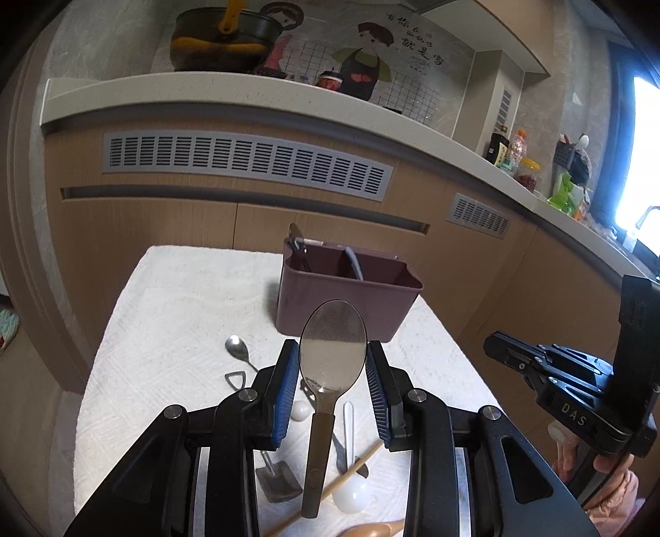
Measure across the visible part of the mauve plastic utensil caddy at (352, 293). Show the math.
Actual size: about 17.9 cm
Endpoints: (279, 286), (415, 299)
Apparent size = sqrt((415 - 279)^2 + (299 - 286)^2) = 137 px
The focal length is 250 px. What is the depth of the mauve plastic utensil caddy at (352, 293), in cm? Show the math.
Depth = focal length * actual size / apparent size = 250 * 17.9 / 137 = 32.7 cm
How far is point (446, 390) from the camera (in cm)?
31.7
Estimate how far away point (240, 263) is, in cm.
44.8
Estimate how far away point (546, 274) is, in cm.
59.1
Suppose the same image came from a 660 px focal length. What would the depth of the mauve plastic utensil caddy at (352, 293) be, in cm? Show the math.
Depth = focal length * actual size / apparent size = 660 * 17.9 / 137 = 86.2 cm
